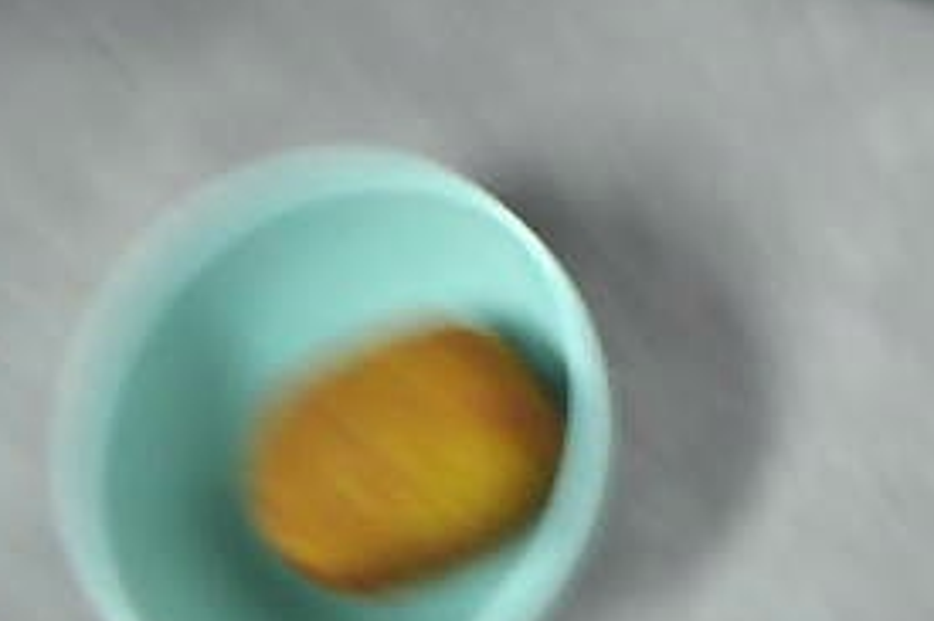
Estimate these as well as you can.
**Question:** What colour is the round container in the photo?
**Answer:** The round container is a light teal or mint green.

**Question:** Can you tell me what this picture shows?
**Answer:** It is a blurry view from above of a light teal, round container holding an orange-yellow, rounded object, on a grey surface.

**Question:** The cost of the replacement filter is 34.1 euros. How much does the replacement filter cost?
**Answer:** 34.1 euros

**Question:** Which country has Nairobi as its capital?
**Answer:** Kenya

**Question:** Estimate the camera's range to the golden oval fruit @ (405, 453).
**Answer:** About 31.7 cm.

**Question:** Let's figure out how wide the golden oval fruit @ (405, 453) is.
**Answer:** About 6.8 cm.

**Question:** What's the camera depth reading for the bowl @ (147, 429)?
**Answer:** About 34.4 cm.

